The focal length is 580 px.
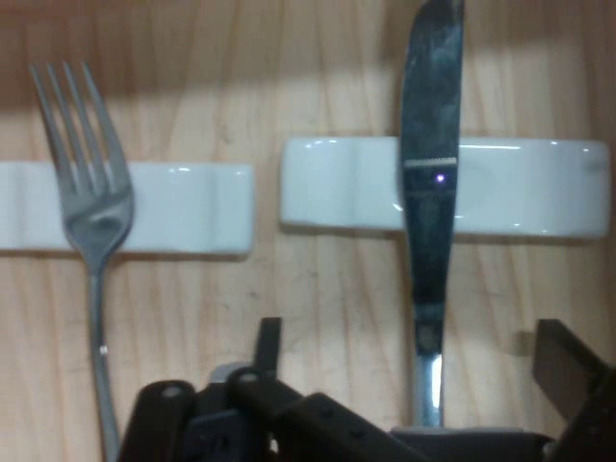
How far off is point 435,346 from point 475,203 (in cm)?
5.5

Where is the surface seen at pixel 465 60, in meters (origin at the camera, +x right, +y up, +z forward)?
(0.059, 0.064, 0.221)

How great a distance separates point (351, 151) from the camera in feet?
0.719

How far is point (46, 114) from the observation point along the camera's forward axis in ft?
0.766

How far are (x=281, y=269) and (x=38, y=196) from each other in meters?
0.099

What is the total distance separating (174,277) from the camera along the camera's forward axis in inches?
9.12

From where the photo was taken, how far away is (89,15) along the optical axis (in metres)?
0.234

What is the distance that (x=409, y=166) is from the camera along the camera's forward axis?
0.214 meters

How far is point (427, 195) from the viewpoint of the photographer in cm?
21.3

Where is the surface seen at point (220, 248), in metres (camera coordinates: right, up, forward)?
(-0.034, -0.007, 0.225)

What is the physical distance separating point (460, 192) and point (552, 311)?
56 mm

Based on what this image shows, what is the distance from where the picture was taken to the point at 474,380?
0.722 ft

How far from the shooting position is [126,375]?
23.4 cm

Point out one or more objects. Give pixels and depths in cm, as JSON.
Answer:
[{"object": "knife", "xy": [429, 183], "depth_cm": 21.3}]

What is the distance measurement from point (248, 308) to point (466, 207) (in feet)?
0.300
